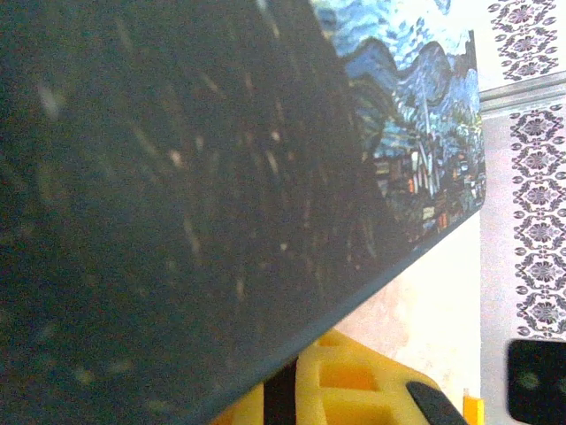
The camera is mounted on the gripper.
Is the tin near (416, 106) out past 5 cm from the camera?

Yes.

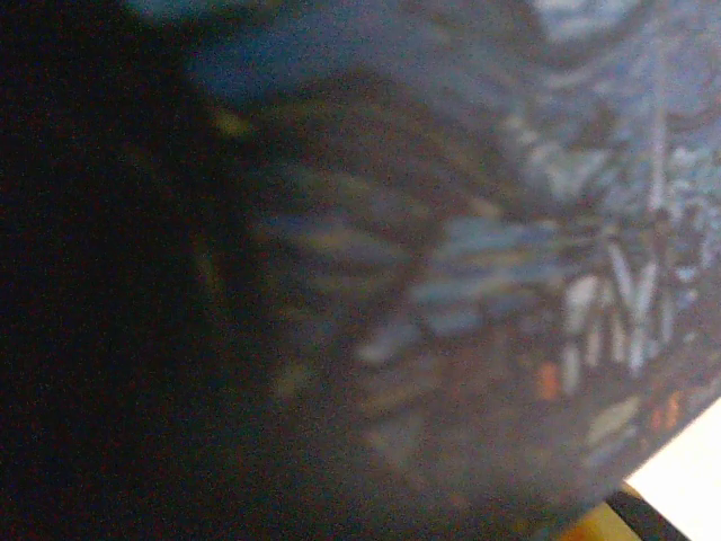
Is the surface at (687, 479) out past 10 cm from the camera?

Yes.

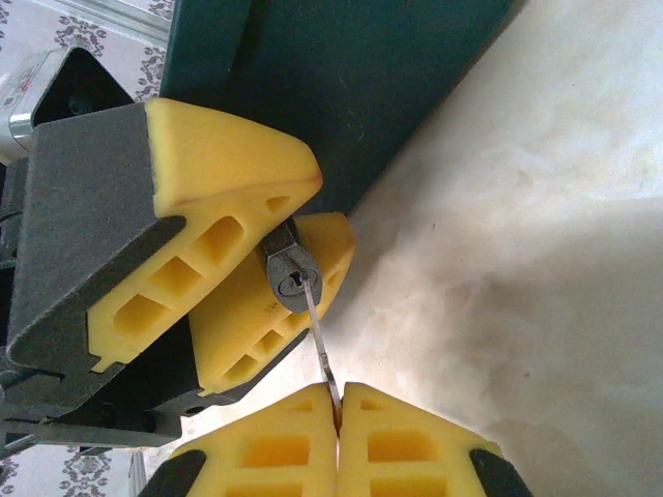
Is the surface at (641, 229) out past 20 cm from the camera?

No.

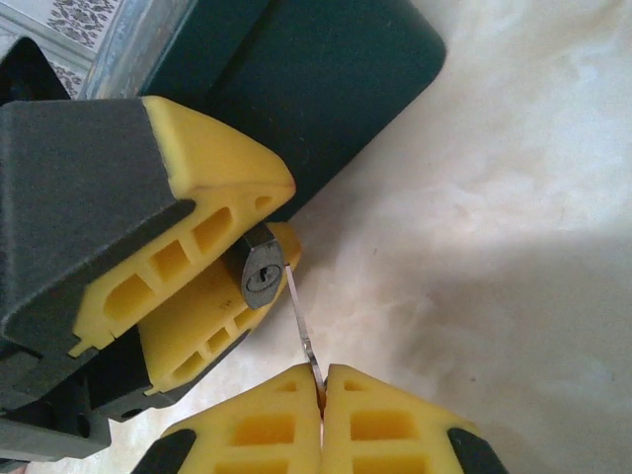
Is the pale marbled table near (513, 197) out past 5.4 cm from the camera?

Yes.

